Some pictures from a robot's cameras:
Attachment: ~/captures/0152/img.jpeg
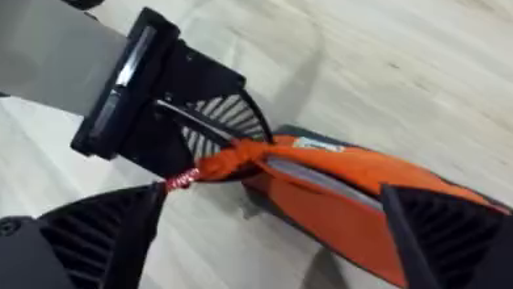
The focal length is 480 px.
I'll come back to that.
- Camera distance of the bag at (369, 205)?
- 0.307 meters, roughly.
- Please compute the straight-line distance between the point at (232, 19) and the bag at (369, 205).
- It's about 0.279 meters.
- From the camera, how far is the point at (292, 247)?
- 0.404 meters from the camera.
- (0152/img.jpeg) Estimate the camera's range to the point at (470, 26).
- I'd say 0.406 meters.
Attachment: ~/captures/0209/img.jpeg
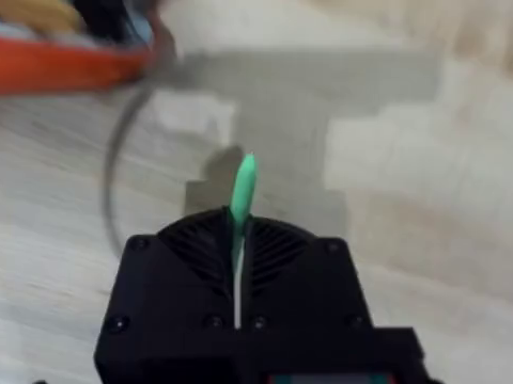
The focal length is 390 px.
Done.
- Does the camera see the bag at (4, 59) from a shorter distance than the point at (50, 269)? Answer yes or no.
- Yes
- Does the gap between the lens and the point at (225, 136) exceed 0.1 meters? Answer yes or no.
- Yes
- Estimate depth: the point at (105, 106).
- Estimated at 0.232 meters.
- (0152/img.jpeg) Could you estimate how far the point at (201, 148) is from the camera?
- Looks like 0.351 meters.
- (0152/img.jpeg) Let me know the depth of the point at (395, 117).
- 0.405 meters or so.
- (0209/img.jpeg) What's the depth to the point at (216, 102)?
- 0.237 meters or so.
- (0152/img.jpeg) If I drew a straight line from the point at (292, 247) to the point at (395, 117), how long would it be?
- That's roughly 0.141 meters.
